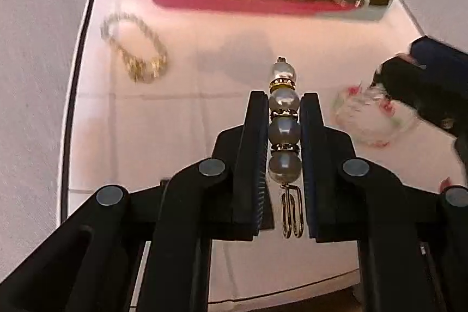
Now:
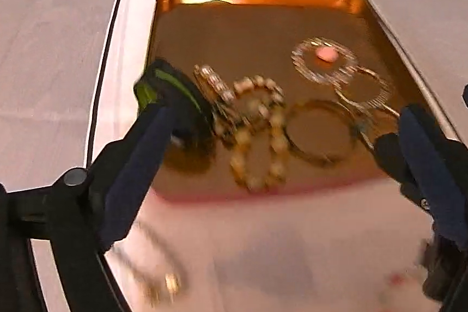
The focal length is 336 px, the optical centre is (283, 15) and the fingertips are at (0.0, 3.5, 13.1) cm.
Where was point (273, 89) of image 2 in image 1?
out of view
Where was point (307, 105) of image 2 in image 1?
out of view
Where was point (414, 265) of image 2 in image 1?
[369, 88]
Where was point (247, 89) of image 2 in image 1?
out of view
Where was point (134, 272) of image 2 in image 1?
[123, 51]
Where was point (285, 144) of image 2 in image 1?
out of view
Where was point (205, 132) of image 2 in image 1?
out of view
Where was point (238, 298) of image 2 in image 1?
[213, 84]
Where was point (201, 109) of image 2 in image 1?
out of view
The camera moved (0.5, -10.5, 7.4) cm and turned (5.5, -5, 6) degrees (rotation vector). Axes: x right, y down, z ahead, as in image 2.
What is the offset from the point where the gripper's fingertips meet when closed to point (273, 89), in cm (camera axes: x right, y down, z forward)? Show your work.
Match in image 1: out of view, so can't triangulate
Estimated depth ≈ 29.2 cm
Right of the camera = (x - centre x) · depth / focal length = (273 - 283) · 29.2 / 336 = -0.9 cm
Down from the camera = (y - centre y) · depth / focal length = (89 - 15) · 29.2 / 336 = 6.4 cm
From the fingertips = (right, down, depth) - fingertips = (-0.9, 6.4, 29.2) - (0.0, 3.5, 13.1) = (-0.9, 2.9, 16.1) cm
Between the fingers? no
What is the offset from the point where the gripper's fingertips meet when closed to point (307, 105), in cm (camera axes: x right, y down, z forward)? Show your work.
Match in image 1: out of view, so can't triangulate
Estimated depth ≈ 29.0 cm
Right of the camera ≈ 2.1 cm
Down from the camera ≈ 8.0 cm
From the fingertips = (right, down, depth) - fingertips = (2.1, 8.0, 29.0) - (0.0, 3.5, 13.1) = (2.1, 4.5, 15.9) cm
Between the fingers? no
